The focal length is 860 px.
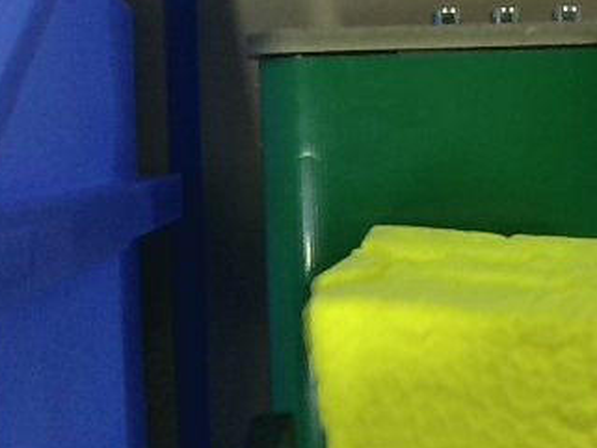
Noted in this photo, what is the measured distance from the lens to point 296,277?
20.0cm

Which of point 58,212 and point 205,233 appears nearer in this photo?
point 58,212

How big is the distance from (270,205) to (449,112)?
0.05 meters

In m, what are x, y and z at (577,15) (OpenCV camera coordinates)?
(0.083, -0.062, 0.246)

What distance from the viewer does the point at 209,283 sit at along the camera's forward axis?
0.27 m

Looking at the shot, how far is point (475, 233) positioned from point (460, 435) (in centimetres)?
5.5

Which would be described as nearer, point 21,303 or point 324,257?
point 21,303

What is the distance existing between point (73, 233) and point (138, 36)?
99 millimetres

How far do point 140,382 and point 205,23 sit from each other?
10.9 centimetres

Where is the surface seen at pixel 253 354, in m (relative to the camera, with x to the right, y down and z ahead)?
(-0.013, 0.040, 0.272)

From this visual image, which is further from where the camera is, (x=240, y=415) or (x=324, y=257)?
(x=240, y=415)

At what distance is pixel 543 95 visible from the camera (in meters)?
0.19

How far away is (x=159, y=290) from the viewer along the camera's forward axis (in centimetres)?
27.1

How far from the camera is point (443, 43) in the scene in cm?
18.9

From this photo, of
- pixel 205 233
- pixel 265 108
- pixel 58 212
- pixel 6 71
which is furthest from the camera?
pixel 205 233

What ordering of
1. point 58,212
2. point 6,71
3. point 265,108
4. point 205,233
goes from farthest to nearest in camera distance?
point 205,233, point 265,108, point 58,212, point 6,71

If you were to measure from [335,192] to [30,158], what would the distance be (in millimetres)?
65

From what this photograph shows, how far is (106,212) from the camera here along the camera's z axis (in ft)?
0.67

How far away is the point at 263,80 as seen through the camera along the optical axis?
19.7 centimetres

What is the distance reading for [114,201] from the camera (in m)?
0.21

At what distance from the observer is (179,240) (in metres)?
0.27

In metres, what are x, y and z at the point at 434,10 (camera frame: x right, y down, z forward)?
(0.041, -0.065, 0.255)

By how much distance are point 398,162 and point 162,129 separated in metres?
0.10
